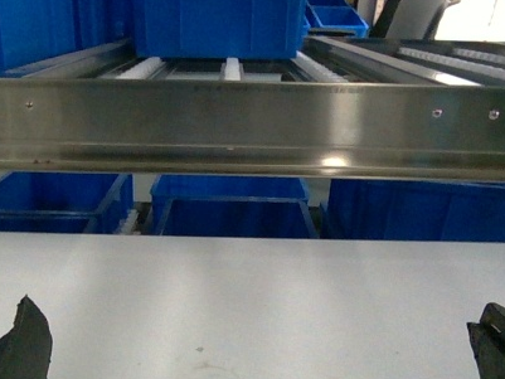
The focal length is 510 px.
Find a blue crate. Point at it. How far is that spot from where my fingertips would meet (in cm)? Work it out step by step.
Where the fingertips would meet: at (263, 330), depth ≈ 10.0 cm
Blue crate: at (195, 9), depth ≈ 92.7 cm
Forward = object depth − fingertip depth = 92.7 − 10.0 = 82.7 cm
Right of the fingertips ≈ -5.1 cm
Down from the fingertips ≈ -39.8 cm
Distance = √(forward² + right² + down²) = √(82.7² + (-5.1)² + (-39.8)²) = 91.9 cm
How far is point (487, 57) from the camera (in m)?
1.12
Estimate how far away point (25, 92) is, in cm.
51.1
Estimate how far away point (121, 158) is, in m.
0.55
